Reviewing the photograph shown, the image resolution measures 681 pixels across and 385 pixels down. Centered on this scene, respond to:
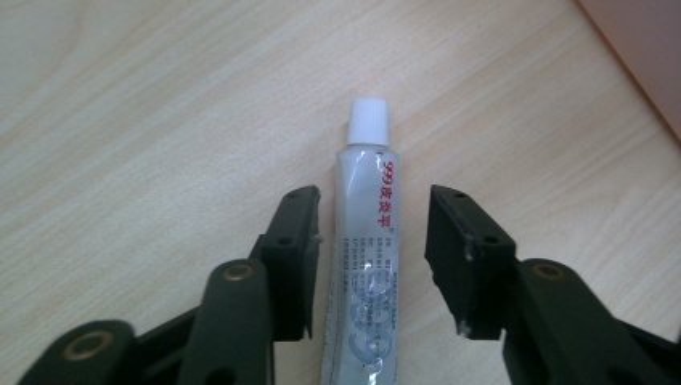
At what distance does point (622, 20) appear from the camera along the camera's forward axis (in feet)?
0.44

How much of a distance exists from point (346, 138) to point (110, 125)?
0.09 metres

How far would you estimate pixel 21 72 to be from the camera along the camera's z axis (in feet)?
0.40

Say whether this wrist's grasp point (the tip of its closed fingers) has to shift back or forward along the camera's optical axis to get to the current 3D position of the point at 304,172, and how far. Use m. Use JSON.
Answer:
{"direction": "forward", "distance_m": 0.019}

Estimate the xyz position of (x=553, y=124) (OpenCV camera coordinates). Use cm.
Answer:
(8.8, -2.9, 14.4)

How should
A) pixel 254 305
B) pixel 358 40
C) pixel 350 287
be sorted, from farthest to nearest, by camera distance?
pixel 358 40 > pixel 350 287 > pixel 254 305

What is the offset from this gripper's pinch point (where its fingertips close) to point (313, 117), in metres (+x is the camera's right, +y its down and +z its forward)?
(-0.020, -0.036, 0.020)

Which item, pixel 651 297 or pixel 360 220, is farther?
pixel 651 297

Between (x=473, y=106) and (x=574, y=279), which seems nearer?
(x=574, y=279)

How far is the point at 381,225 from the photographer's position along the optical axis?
113 mm

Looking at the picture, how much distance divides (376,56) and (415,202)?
5.9 centimetres

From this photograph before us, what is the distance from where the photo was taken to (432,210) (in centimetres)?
9.7

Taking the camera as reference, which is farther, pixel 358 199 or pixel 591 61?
pixel 591 61

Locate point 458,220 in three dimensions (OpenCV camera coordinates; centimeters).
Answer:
(2.8, 0.7, 8.2)

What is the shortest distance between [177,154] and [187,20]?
0.05 metres

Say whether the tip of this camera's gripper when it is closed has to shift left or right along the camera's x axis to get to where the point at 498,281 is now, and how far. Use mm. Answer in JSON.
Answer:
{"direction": "right", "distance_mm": 24}

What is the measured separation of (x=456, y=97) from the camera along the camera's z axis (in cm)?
14.0

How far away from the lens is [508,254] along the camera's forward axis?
0.07 meters

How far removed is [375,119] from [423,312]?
7.6 cm

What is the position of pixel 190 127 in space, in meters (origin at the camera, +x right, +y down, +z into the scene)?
(-0.055, -0.024, 0.128)

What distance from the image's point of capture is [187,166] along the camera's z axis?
128 mm

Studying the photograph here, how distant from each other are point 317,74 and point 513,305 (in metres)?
0.10

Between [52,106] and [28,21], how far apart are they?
31 millimetres

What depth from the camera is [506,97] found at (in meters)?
0.14

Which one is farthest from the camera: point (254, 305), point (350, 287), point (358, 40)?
point (358, 40)

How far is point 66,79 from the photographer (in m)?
0.12

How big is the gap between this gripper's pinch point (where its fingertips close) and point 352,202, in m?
0.007
